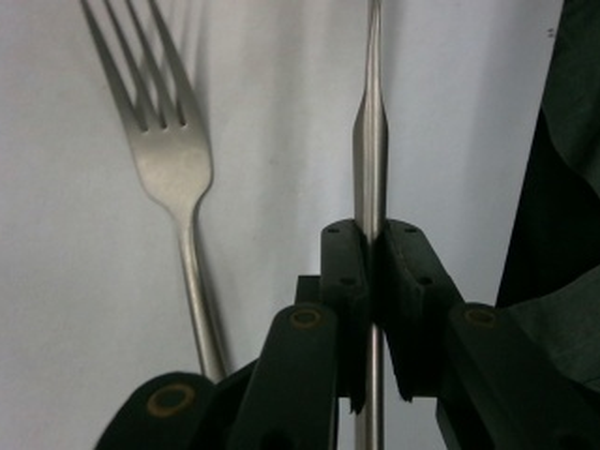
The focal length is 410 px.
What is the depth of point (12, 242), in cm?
12.8
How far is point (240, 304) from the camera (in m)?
0.138
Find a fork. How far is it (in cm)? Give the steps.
Pixel: (162, 124)
Opposite edges: (147, 191), (211, 170)
Size in the image = √((211 − 147)² + (191 − 170)²) = 67 px
Actual size ≈ 2.2 cm
Depth = focal length × actual size / size in the image = 410 × 2.2 / 67 = 13.5 cm
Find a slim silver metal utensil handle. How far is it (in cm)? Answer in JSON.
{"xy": [370, 134], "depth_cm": 9.7}
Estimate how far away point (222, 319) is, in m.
0.138
